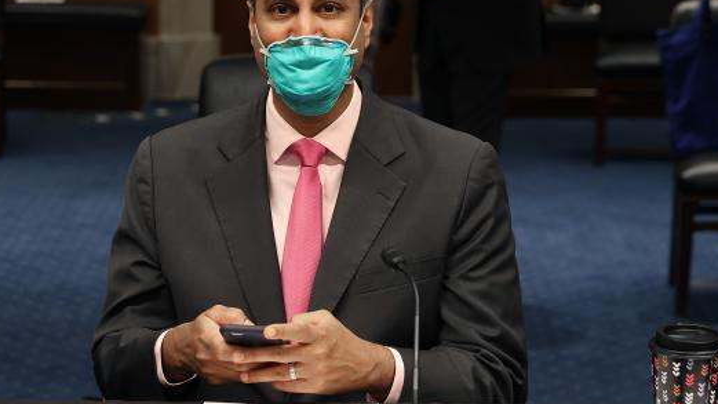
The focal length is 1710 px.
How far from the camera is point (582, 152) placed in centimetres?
972

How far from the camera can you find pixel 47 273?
6.76 metres

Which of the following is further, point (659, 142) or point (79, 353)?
point (659, 142)

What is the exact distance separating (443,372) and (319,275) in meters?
0.28

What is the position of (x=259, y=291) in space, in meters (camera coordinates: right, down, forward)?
(-0.17, 0.15, 2.96)

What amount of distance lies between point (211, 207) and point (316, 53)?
34cm

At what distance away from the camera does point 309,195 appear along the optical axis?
9.86 feet

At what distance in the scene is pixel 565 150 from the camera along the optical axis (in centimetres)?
976

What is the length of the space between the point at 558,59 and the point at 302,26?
7.97m

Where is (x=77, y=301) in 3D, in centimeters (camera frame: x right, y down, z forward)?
(-104, 37, 635)

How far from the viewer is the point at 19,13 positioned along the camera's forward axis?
34.4 ft

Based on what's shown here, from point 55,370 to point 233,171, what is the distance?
2.63 meters

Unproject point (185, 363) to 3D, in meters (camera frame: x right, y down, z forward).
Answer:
(-0.28, 0.26, 2.77)

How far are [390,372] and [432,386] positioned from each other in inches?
3.3

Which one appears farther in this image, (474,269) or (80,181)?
(80,181)

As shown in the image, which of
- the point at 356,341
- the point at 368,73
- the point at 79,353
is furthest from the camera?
the point at 79,353

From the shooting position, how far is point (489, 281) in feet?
9.84

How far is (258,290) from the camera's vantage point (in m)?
2.97

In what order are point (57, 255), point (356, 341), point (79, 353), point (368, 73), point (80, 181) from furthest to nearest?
point (80, 181) > point (57, 255) > point (79, 353) > point (368, 73) > point (356, 341)

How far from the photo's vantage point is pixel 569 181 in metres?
8.82

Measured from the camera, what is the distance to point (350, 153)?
302cm

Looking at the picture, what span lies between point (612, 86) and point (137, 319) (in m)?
6.97
